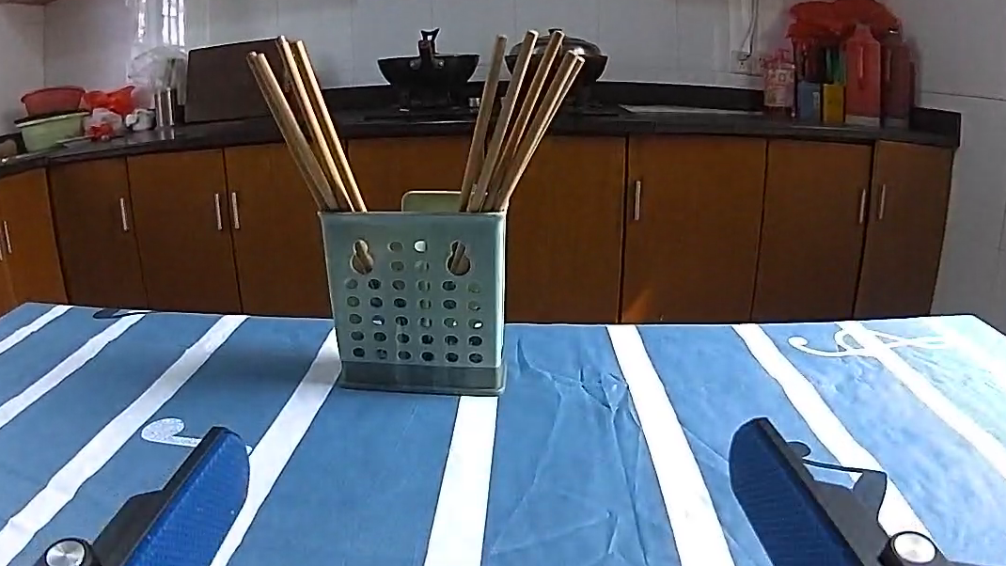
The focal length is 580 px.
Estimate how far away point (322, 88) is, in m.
2.02
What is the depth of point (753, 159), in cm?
148.8
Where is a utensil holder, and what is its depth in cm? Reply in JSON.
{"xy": [416, 276], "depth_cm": 40.7}
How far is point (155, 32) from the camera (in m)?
1.97
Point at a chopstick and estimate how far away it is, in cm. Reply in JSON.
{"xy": [259, 65], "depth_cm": 32.3}
